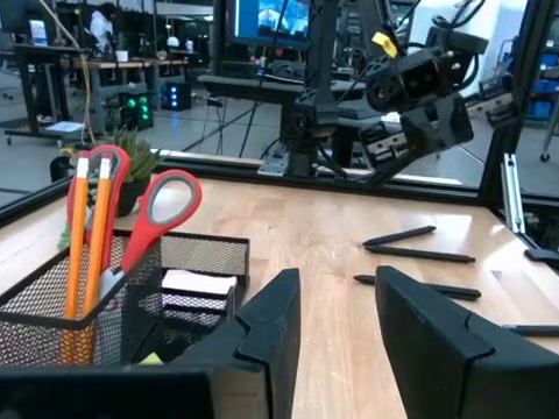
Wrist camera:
How far does the camera sit from pixel (4,147)?
a. 3.84 m
b. 7.84 m
-> a.
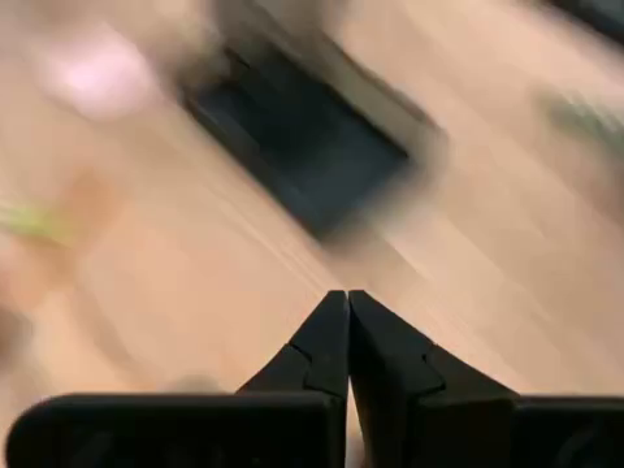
How far does the camera sit from pixel (85,271)?
a. 1.42 m
b. 0.27 m
c. 0.47 m
d. 0.82 m
-> b.
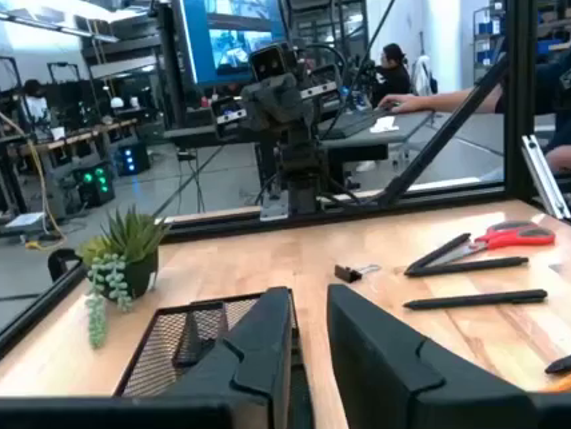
How far does the camera sit from pixel (495,245)?
a. 0.95 m
b. 0.58 m
c. 1.56 m
-> b.
